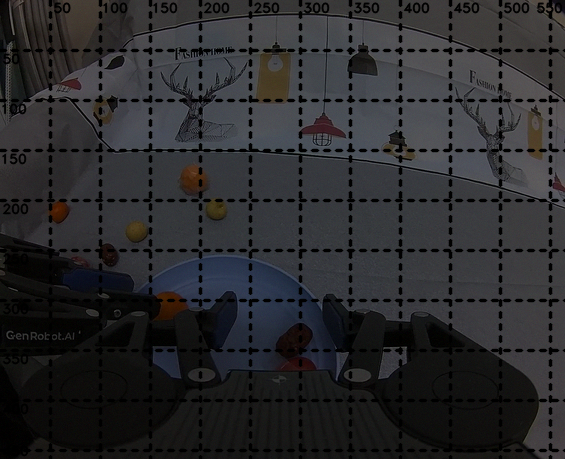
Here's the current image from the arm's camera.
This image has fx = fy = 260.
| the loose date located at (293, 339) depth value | 19 cm |
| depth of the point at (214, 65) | 42 cm |
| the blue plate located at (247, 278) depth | 24 cm |
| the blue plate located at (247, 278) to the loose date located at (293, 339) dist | 7 cm |
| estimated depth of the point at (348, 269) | 26 cm |
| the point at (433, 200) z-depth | 32 cm |
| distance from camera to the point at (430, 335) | 8 cm |
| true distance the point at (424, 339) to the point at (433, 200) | 31 cm |
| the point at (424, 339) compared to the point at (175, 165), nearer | the point at (424, 339) |
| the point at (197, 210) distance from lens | 32 cm |
